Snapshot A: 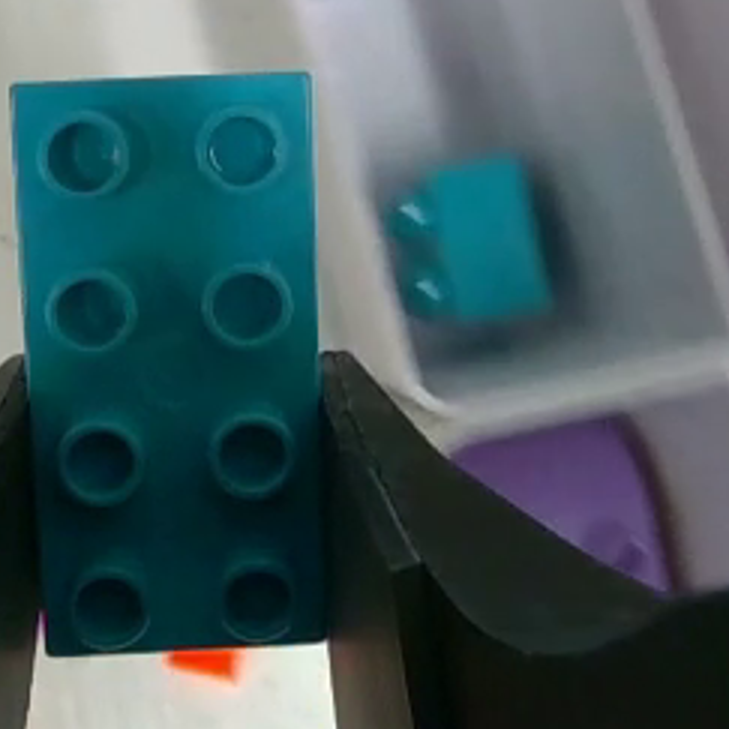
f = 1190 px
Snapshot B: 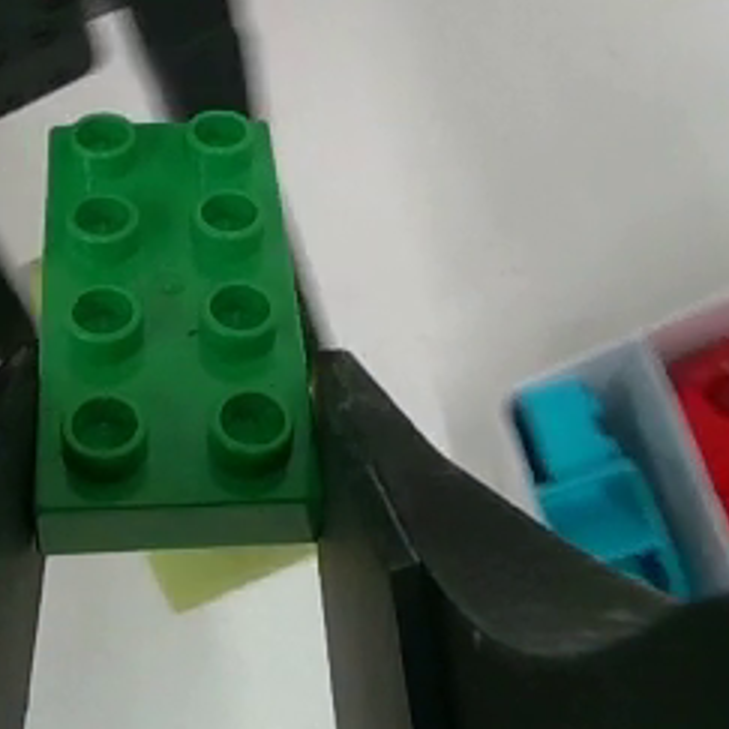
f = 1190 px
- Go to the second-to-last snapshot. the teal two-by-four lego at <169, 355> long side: 2.4 inches
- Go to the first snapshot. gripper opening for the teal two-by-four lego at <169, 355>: 1.2 inches
